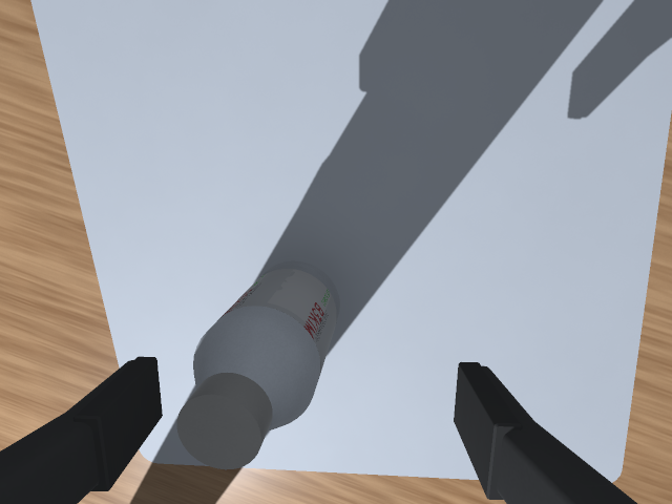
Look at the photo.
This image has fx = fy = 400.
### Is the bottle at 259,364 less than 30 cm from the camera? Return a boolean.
true

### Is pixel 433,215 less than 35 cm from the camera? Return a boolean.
true

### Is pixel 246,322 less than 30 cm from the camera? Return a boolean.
true

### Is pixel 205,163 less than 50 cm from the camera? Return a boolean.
true

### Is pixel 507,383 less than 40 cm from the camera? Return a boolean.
true

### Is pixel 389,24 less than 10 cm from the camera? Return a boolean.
false

